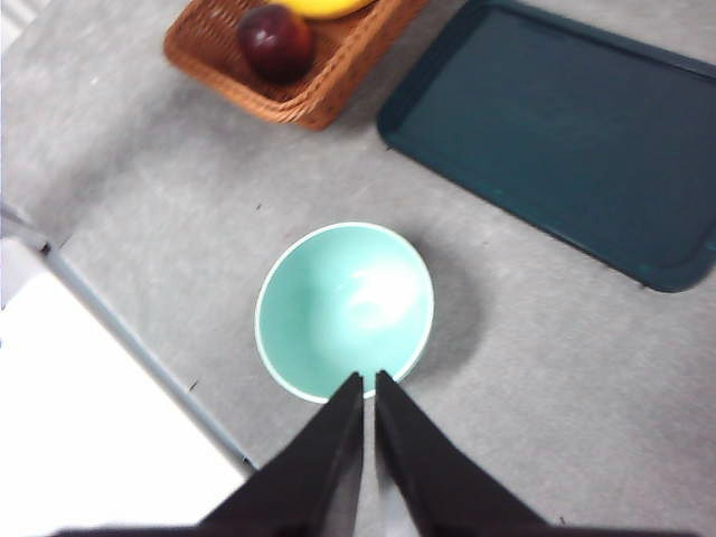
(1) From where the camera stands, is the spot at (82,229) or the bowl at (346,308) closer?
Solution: That's the bowl at (346,308).
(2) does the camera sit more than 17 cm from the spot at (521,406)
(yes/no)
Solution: Yes
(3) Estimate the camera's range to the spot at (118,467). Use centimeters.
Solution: About 39.1 cm from the camera.
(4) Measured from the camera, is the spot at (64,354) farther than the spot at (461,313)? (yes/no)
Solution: Yes
